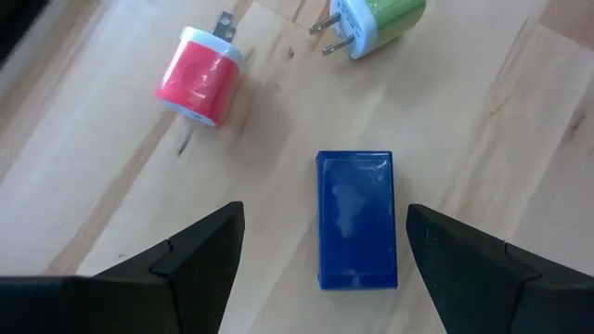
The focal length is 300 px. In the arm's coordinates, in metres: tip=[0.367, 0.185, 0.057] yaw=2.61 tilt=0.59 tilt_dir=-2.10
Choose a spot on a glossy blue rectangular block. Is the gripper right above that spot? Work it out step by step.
Glossy blue rectangular block: pixel (357, 220)
Where the gripper would land: (322, 224)
Offset right in the picture ≈ 0.015 m
Offset up in the picture ≈ 0.002 m
Picture right, in the arm's axes = (cos(yaw), sin(yaw)) = (cos(2.61), sin(2.61)) = (-0.862, 0.507)
Picture up, in the arm's axes = (-sin(yaw), cos(yaw)) = (-0.507, -0.862)
Move = offset right × picture right + offset up × picture up = 0.015 × (-0.862, 0.507) + 0.002 × (-0.507, -0.862) = (-0.014, 0.006) m
New position = tip + move = (0.367, 0.185) + (-0.014, 0.006) = (0.353, 0.191) m
Distance to move = √((-0.014)² + 0.006²) = 0.015 m
Lined up (within 0.02 m)? 0.015 < 0.02, so yes
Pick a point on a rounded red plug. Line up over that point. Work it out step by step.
Rounded red plug: pixel (198, 75)
Where the gripper would land: (322, 224)
Offset right in the picture ≈ -0.052 m
Offset up in the picture ≈ 0.061 m
Picture right, in the arm's axes = (cos(yaw), sin(yaw)) = (cos(2.61), sin(2.61)) = (-0.862, 0.507)
Picture up, in the arm's axes = (-sin(yaw), cos(yaw)) = (-0.507, -0.862)
Move = offset right × picture right + offset up × picture up = -0.052 × (-0.862, 0.507) + 0.061 × (-0.507, -0.862) = (0.014, -0.079) m
New position = tip + move = (0.367, 0.185) + (0.014, -0.079) = (0.381, 0.106) m
Distance to move = √(0.014² + (-0.079)²) = 0.080 m
Lined up before the move (within 0.02 m)? 0.080 ≥ 0.02, so no
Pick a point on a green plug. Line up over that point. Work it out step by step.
Green plug: pixel (388, 19)
Where the gripper would land: (322, 224)
Offset right in the picture ≈ 0.031 m
Offset up in the picture ≈ 0.090 m
Picture right, in the arm's axes = (cos(yaw), sin(yaw)) = (cos(2.61), sin(2.61)) = (-0.862, 0.507)
Picture up, in the arm's axes = (-sin(yaw), cos(yaw)) = (-0.507, -0.862)
Move = offset right × picture right + offset up × picture up = 0.031 × (-0.862, 0.507) + 0.090 × (-0.507, -0.862) = (-0.072, -0.062) m
New position = tip + move = (0.367, 0.185) + (-0.072, -0.062) = (0.295, 0.123) m
Distance to move = √((-0.072)² + (-0.062)²) = 0.095 m
Lined up before the move (within 0.02 m)? 0.095 ≥ 0.02, so no
